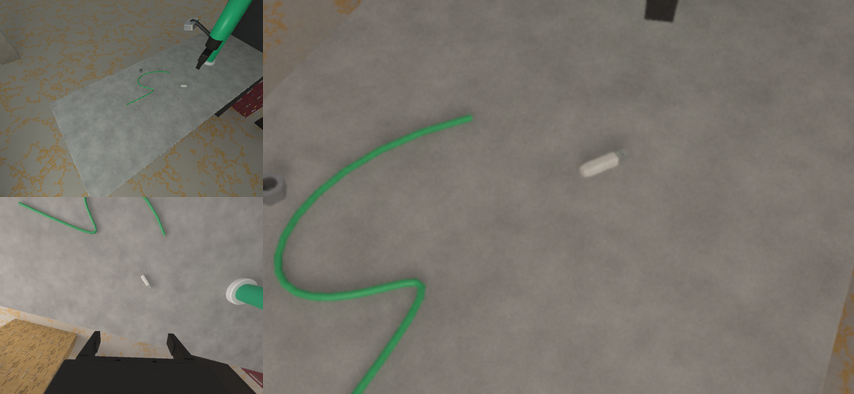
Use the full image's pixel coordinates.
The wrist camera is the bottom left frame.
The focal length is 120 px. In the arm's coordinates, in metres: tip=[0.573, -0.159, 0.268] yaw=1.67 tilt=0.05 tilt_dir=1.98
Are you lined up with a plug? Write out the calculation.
Plug: pixel (145, 281)
Going straight down, the gripper lands at: (127, 289)
Gap right in the image: about 0.058 m
Gap up in the image: about 0.028 m
Image right, in the arm's axes = (cos(yaw), sin(yaw)) = (cos(1.67), sin(1.67)) = (-0.099, 0.995)
Image up, in the arm's axes = (-sin(yaw), cos(yaw)) = (-0.995, -0.099)
Move = gap right * image right + gap up * image up = 0.058 * (-0.099, 0.995) + 0.028 * (-0.995, -0.099) = (-0.034, 0.055) m
New position = tip + move = (0.573, -0.159) + (-0.034, 0.055) = (0.539, -0.104) m
Distance to move = sqrt((-0.034)^2 + 0.055^2) = 0.065 m
Lined up (within 0.02 m)? 0.065 >= 0.02, so no
